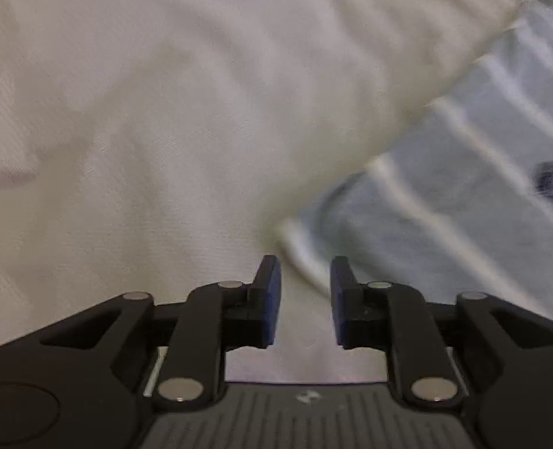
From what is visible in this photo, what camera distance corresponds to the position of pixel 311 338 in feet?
0.732

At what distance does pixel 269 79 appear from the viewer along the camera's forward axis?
292mm

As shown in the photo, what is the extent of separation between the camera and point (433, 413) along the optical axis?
58 millimetres

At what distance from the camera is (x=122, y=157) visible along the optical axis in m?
0.256

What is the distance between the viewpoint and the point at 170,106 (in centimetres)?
27.3

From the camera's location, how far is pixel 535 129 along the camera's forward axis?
29.2cm

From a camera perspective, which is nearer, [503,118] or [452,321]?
[452,321]

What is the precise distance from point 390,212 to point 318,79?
11.2 centimetres

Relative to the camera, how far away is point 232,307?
0.103 meters

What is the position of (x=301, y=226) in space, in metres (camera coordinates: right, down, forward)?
(0.014, 0.001, 0.248)

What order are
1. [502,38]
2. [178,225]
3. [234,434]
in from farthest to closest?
1. [502,38]
2. [178,225]
3. [234,434]

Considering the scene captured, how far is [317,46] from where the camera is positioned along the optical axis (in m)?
0.311

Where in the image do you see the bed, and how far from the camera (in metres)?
(142, 51), 0.290 metres

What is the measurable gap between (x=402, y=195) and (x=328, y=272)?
72 mm

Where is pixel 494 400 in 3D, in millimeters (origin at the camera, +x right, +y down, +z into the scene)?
(33, 29, 57)

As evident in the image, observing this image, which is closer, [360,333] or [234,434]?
[234,434]

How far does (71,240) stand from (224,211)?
3.72 inches
